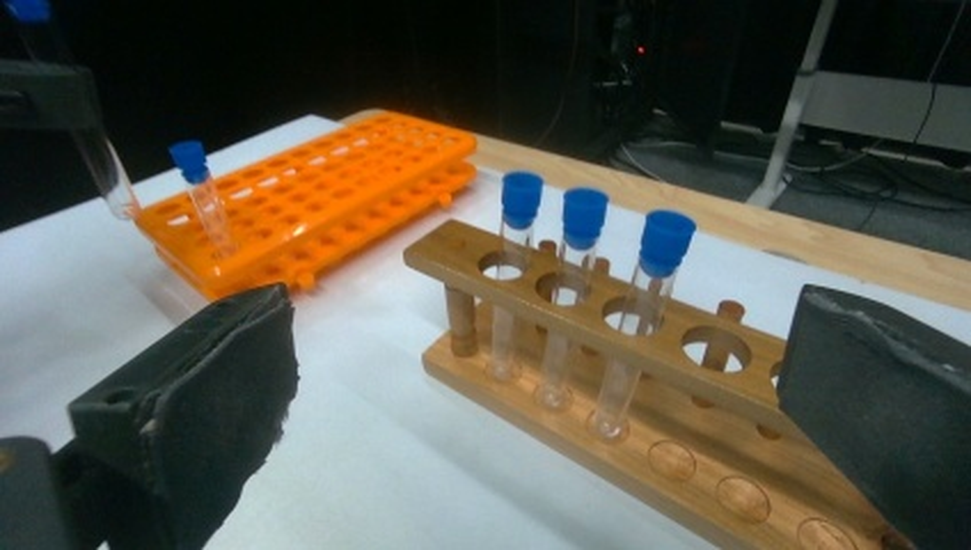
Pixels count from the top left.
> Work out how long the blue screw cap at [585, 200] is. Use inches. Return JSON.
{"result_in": 0.9}
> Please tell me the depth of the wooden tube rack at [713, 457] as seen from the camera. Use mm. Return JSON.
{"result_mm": 214}
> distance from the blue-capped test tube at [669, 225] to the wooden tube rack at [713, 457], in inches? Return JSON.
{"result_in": 4.5}
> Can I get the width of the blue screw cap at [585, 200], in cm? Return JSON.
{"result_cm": 1.4}
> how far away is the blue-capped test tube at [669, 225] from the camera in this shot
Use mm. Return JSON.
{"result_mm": 161}
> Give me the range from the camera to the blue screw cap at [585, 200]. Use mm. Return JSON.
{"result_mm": 179}
